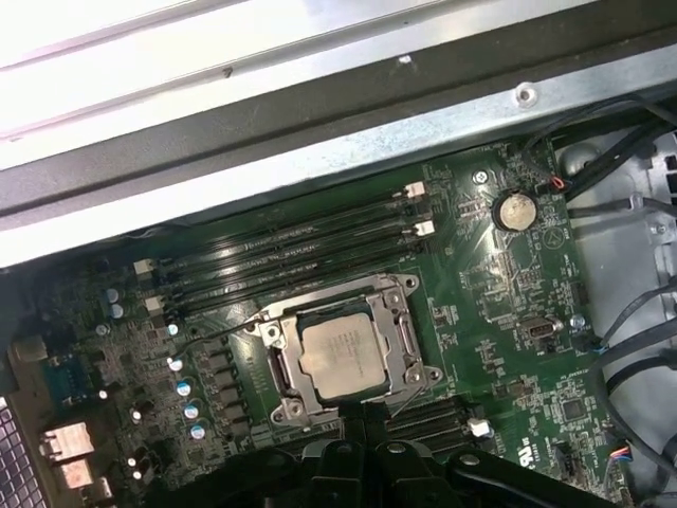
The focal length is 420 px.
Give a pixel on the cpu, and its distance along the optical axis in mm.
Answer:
(343, 356), 235 mm

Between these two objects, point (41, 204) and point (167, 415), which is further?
point (167, 415)

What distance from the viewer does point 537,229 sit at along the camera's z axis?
23.8 centimetres

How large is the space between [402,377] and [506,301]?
2.93 inches

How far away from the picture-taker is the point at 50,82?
9.69 inches

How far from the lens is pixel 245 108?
0.269ft

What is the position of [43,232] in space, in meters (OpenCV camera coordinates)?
(-0.061, -0.006, 0.086)

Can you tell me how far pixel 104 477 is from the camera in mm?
233

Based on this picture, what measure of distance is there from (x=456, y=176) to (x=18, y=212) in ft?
0.665

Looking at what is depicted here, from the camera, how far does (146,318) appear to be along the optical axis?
0.789 ft

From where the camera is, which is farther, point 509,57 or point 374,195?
point 374,195

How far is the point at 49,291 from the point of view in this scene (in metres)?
0.239

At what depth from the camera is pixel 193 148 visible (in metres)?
0.083

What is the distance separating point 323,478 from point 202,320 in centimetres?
16.5

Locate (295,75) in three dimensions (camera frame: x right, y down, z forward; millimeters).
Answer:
(-26, -111, 251)

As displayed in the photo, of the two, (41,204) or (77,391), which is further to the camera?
(77,391)

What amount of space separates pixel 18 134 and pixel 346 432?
0.262 metres

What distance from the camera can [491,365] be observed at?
0.245 meters
